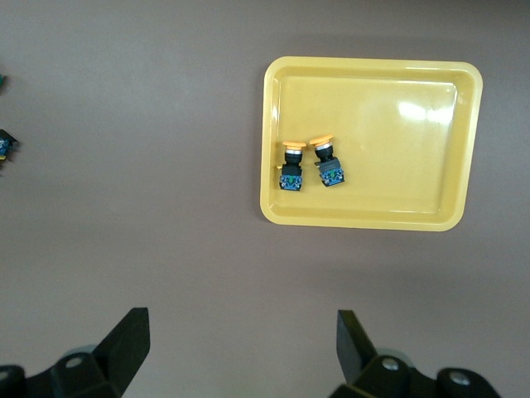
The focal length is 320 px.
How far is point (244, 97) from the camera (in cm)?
53.0
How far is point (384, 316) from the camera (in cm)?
59.1
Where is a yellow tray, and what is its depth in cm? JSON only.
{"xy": [368, 222], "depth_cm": 53.8}
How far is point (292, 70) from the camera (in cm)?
50.4
